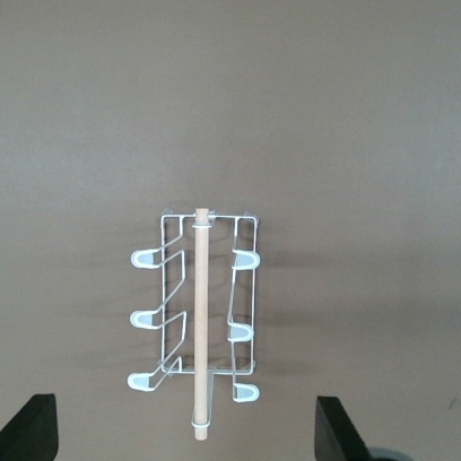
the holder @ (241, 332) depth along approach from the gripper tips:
12 in
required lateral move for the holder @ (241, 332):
Right
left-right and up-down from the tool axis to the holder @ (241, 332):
Right: 2 in and down: 2 in
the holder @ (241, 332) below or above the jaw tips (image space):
Above
